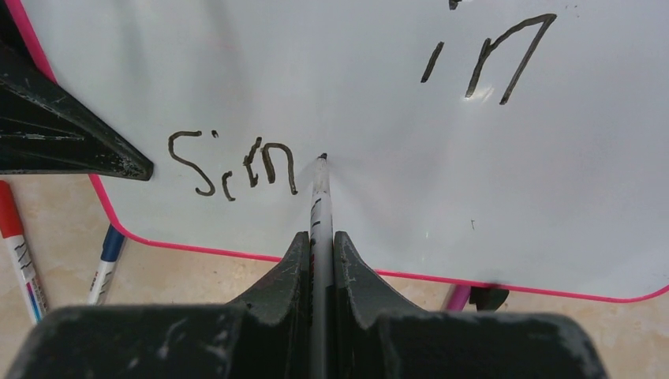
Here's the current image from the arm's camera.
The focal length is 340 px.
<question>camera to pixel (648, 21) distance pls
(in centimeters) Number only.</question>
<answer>12.7</answer>
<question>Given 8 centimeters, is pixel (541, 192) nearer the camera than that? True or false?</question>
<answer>False</answer>
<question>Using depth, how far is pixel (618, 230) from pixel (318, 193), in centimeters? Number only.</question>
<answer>19.7</answer>
